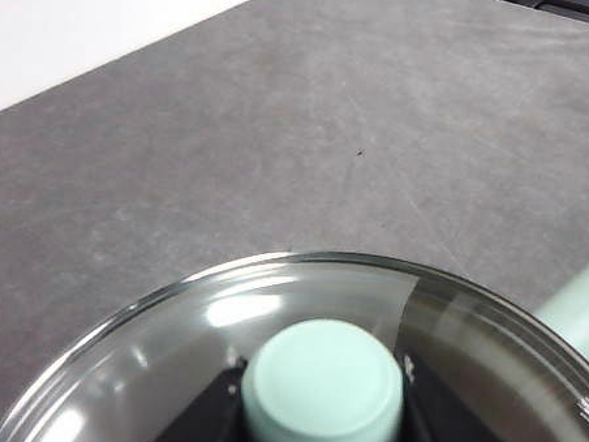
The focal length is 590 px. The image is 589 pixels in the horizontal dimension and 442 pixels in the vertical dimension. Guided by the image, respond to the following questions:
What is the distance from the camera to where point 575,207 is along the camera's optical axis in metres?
0.429

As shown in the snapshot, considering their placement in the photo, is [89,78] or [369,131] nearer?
[369,131]

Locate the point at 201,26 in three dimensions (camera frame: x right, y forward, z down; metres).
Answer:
(-0.104, 0.676, -0.218)

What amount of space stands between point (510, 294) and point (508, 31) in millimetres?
403

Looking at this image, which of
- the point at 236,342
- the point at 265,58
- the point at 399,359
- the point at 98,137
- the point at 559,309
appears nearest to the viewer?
the point at 399,359

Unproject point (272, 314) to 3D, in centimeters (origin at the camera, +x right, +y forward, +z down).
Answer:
(-0.6, 17.7, 2.8)

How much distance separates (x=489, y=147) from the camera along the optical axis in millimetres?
490

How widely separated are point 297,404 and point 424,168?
0.391 metres

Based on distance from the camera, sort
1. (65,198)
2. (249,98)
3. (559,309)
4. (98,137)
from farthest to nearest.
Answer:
(249,98), (98,137), (65,198), (559,309)

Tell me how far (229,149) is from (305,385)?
40.4 centimetres

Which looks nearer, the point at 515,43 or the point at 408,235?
the point at 408,235

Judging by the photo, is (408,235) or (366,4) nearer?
(408,235)

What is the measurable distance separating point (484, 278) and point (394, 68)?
0.292 meters

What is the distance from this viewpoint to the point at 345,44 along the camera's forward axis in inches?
25.21

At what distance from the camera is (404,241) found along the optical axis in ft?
1.335

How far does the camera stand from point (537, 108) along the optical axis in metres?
0.534

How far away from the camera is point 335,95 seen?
559mm

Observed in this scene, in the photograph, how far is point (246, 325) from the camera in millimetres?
176

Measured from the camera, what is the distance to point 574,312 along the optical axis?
0.206 meters

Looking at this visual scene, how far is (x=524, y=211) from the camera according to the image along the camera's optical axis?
42.8 cm

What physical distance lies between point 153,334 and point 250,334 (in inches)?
1.09

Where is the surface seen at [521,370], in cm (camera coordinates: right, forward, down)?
(6.5, 16.6, 4.3)

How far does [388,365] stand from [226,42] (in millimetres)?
588
